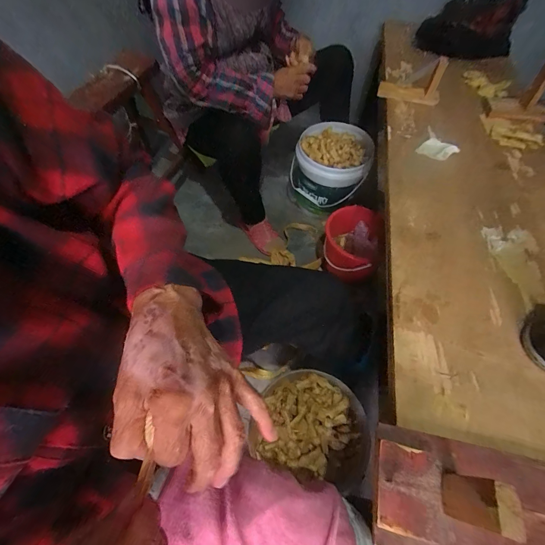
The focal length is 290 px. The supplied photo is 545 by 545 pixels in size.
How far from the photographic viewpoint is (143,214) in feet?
0.91

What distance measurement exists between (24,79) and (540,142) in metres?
1.00

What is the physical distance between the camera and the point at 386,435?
350 millimetres

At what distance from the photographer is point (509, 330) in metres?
0.45

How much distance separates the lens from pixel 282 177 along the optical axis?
4.412 feet

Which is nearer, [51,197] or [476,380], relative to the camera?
[51,197]

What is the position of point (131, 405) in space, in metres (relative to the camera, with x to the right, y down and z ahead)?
(-0.092, 0.087, 0.190)

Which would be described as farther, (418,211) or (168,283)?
(418,211)

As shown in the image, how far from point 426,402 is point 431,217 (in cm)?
34.5

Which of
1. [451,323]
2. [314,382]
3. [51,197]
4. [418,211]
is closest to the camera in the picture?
[51,197]

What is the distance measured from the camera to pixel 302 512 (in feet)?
1.03

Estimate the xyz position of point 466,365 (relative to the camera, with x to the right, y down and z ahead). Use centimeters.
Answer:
(27.8, 13.4, 41.7)

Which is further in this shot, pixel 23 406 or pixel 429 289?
pixel 429 289

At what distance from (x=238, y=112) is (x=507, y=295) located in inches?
30.34

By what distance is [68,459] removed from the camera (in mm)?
252

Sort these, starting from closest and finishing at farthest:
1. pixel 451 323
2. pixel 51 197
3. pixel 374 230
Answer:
pixel 51 197, pixel 451 323, pixel 374 230

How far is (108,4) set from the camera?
3.055 feet

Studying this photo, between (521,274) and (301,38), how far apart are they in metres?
0.94

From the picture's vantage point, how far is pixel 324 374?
65.5 cm

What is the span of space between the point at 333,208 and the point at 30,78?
101.6cm

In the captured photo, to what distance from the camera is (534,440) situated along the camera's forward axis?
37.3 centimetres

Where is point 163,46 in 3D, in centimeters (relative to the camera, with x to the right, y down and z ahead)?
(-27.9, -57.9, 74.8)

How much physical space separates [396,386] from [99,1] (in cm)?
134.4
